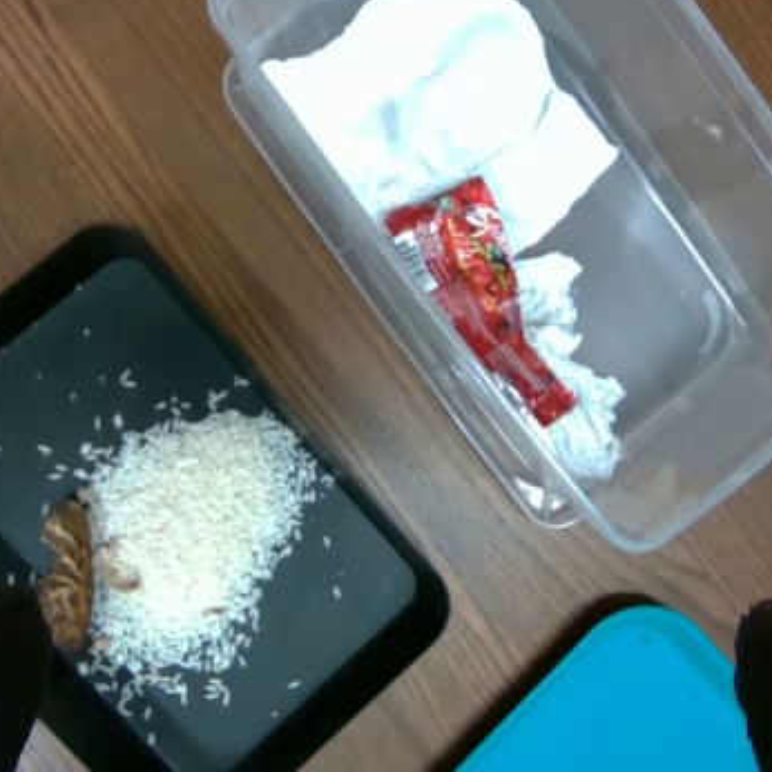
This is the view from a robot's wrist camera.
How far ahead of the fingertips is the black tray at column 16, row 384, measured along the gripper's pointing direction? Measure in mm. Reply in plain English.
The gripper's remaining advance to be level with the black tray at column 16, row 384 is 265 mm.
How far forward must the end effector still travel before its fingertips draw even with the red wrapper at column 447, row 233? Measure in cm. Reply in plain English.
The gripper's remaining advance to be level with the red wrapper at column 447, row 233 is 30.0 cm.
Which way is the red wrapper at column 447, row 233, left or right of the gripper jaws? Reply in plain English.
To reach the red wrapper at column 447, row 233, the hand has to go right.
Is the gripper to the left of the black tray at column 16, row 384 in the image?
No
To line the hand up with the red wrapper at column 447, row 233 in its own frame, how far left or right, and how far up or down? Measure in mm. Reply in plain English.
The in-plane displacement from the gripper axis to the red wrapper at column 447, row 233 amounts to 25 mm right and 28 mm down.
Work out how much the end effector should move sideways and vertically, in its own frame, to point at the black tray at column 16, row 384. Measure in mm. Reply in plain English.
To line the gripper up with the black tray at column 16, row 384 in its own frame, it should move 200 mm left and 99 mm down.
